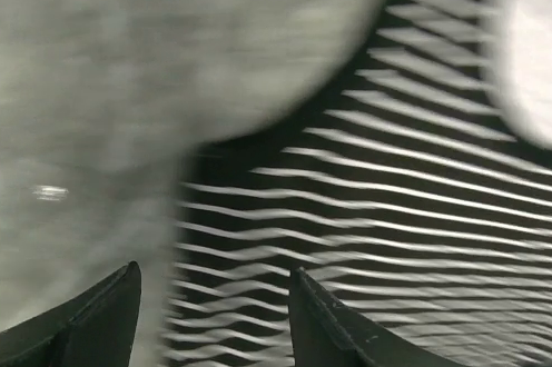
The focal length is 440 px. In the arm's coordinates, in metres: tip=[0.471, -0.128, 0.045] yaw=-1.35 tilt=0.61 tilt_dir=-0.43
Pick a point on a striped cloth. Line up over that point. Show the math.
Striped cloth: at (396, 187)
Going straight down, the gripper lands at: (182, 234)
Offset right in the image ≈ 0.111 m
Offset up in the image ≈ 0.008 m
Image right, in the arm's axes = (cos(yaw), sin(yaw)) = (cos(-1.35), sin(-1.35)) = (0.219, -0.976)
Image up, in the arm's axes = (-sin(yaw), cos(yaw)) = (0.976, 0.219)
Move = offset right × image right + offset up × image up = 0.111 × (0.219, -0.976) + 0.008 × (0.976, 0.219) = (0.032, -0.107) m
Target = tip + move = (0.471, -0.128) + (0.032, -0.107) = (0.503, -0.235) m
Distance to move = √(0.032² + (-0.107)²) = 0.112 m
Lined up before the move (within 0.02 m)? 0.112 ≥ 0.02, so no
